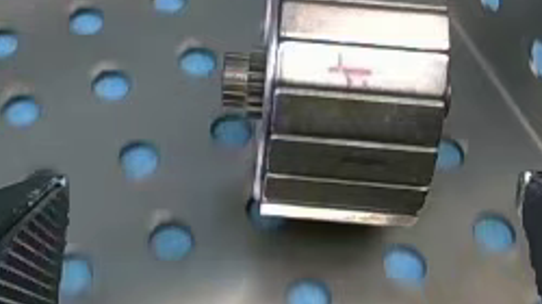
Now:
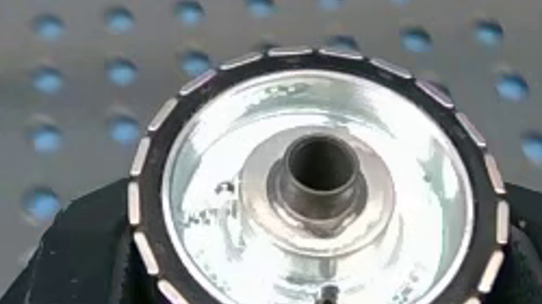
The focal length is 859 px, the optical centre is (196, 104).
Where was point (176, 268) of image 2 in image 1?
moved
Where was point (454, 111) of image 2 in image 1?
moved
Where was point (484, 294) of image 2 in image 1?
on the gripper
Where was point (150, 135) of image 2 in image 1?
moved
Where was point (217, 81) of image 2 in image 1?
moved
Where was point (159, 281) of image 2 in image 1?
on the gripper
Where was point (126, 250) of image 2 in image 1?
on the gripper
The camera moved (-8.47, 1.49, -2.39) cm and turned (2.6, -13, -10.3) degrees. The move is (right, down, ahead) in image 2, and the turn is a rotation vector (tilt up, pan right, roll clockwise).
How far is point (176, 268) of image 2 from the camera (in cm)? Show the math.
Same point in image 1: it moved, so can't triangulate
Estimated depth ≈ 8.0 cm
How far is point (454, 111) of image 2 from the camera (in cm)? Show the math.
Same point in image 1: it moved, so can't triangulate
Estimated depth ≈ 9.0 cm
